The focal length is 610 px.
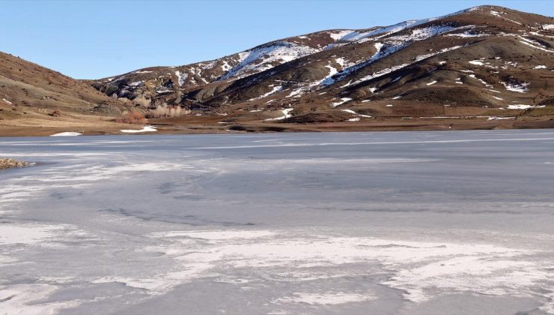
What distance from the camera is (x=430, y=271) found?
1132 centimetres

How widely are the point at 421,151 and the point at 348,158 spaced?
8.22 meters

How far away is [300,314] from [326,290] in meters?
1.29

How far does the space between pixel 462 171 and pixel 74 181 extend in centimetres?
1824

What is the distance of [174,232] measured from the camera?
15.4m

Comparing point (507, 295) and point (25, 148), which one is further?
point (25, 148)

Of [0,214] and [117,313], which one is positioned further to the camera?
[0,214]

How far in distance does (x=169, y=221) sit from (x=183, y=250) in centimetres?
378

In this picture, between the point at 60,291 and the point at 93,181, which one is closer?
the point at 60,291

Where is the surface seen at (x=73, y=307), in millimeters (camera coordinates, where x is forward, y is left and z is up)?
(9500, 3164, -2336)

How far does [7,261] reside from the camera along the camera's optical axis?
12461 millimetres

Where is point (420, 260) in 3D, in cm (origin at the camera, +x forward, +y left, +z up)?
(1213, -285, -205)

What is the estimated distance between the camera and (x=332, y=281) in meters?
10.8

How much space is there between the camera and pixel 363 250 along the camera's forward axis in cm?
1317

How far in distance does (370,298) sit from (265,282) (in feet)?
6.52

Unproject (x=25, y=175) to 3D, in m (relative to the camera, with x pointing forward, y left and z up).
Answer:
(30.22, 12.47, -0.91)

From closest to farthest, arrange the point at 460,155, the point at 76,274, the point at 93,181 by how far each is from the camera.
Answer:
1. the point at 76,274
2. the point at 93,181
3. the point at 460,155

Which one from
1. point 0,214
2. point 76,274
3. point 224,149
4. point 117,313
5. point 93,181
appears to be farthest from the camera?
point 224,149

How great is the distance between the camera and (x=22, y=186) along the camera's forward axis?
25.6 metres

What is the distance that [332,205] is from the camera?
19.5 m

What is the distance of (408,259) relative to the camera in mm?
12289

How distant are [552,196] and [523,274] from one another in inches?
412

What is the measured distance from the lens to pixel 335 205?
765 inches
